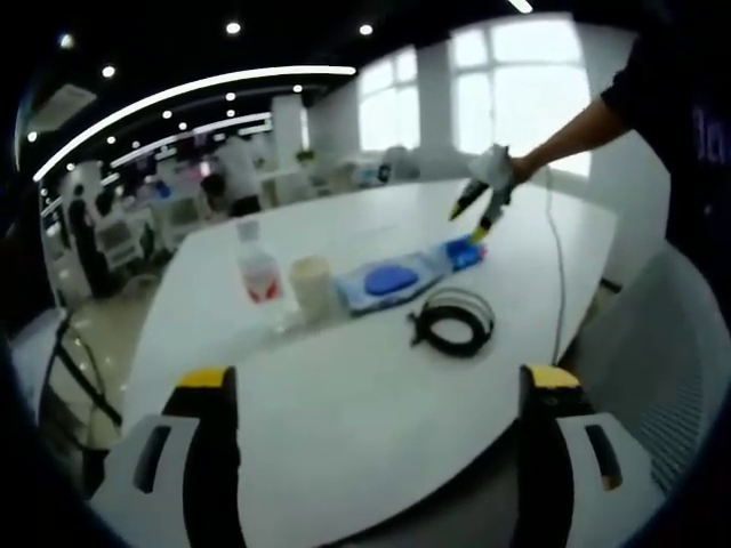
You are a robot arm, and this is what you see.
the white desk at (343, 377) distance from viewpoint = 0.28 m
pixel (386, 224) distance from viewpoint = 0.78 m
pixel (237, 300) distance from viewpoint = 0.43 m
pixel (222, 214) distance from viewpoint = 2.24 m
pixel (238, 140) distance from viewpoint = 2.10 m
